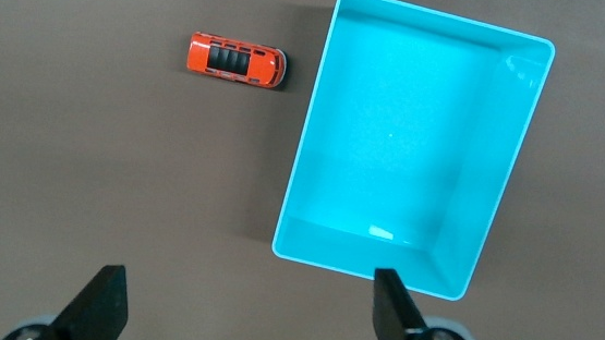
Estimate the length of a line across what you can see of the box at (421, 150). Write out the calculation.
Physical span ≈ 25.6 cm
Opposite edges: (305, 120), (510, 174)
Span in the image = √((510 - 305)² + (174 - 120)²) = 212 px
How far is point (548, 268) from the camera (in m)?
0.597
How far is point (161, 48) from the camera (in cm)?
57.0
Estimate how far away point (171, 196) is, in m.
0.608
